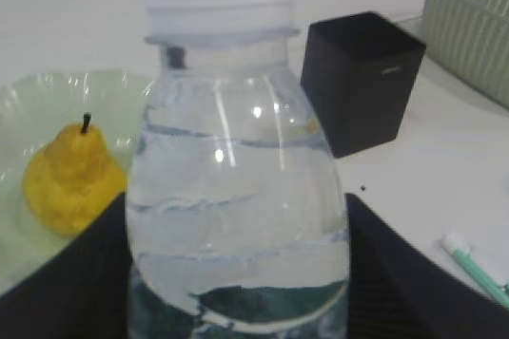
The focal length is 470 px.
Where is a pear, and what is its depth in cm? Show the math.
Pixel: (72, 178)
Edges: (34, 213), (107, 149)
Size in the image = √((107 - 34)² + (213 - 149)²) = 97 px
Actual size ≈ 6.5 cm
Depth = focal length · actual size / size in the image = 470 · 6.5 / 97 = 31.5 cm
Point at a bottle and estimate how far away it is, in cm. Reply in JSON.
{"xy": [238, 228], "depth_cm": 8.6}
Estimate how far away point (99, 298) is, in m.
0.083
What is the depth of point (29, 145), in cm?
40.1
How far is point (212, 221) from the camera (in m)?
0.086
